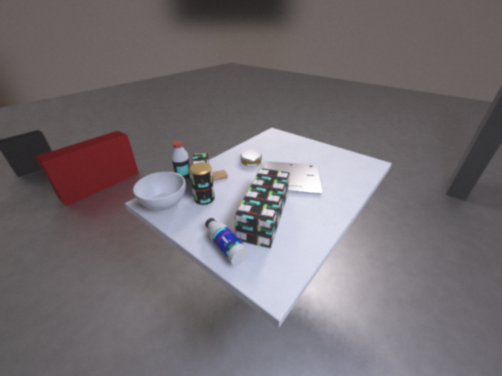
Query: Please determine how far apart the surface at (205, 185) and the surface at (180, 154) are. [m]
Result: Around 0.17 m
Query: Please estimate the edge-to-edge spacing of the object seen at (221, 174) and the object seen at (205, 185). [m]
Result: Around 0.07 m
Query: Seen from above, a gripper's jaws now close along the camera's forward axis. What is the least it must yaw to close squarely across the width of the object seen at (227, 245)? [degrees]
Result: Around 53°
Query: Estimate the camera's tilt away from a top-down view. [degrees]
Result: Around 55°
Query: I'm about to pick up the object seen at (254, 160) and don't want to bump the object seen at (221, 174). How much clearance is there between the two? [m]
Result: Around 0.09 m
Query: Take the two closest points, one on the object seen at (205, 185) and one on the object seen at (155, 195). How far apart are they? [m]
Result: Around 0.02 m
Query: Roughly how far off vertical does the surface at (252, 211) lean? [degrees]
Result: Around 90°
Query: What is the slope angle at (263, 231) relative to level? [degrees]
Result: Around 90°
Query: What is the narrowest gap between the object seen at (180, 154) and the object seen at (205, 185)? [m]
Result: Around 0.09 m
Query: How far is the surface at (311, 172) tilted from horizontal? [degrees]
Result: Around 1°
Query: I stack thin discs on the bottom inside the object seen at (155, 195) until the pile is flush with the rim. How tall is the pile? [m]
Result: Around 0.06 m
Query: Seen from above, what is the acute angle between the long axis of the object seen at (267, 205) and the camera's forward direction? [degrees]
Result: Around 17°
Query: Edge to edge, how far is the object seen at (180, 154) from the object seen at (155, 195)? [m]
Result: Around 0.03 m
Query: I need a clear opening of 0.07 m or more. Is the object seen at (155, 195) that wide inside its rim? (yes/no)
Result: Yes
